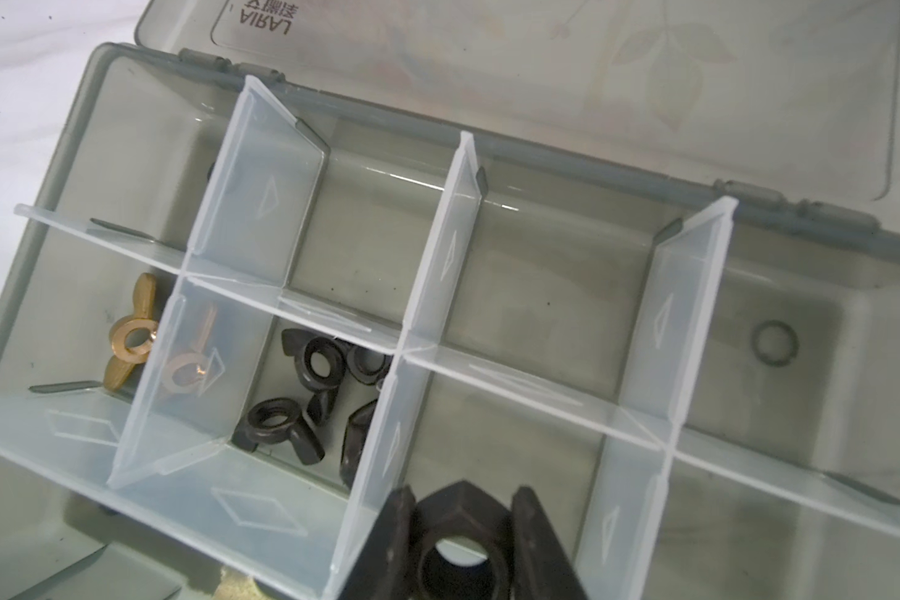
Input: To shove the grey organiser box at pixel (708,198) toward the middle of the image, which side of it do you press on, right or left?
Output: right
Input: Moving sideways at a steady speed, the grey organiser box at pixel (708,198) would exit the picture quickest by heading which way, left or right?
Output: right
